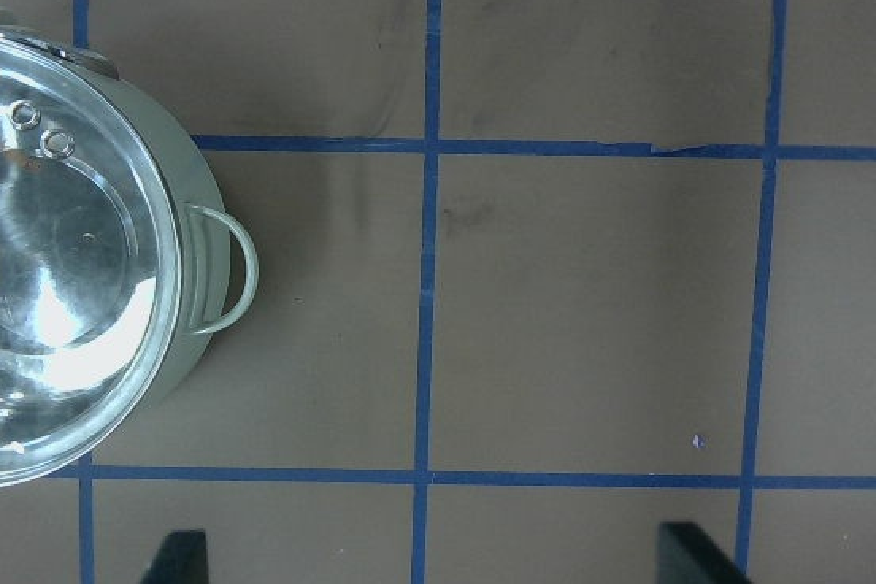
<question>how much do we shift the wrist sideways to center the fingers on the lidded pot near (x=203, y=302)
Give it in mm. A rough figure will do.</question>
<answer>113 mm left, roughly.</answer>
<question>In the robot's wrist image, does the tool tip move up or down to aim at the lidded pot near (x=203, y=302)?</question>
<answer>Shift up.</answer>
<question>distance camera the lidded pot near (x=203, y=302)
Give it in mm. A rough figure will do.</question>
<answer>Its depth is about 437 mm.</answer>
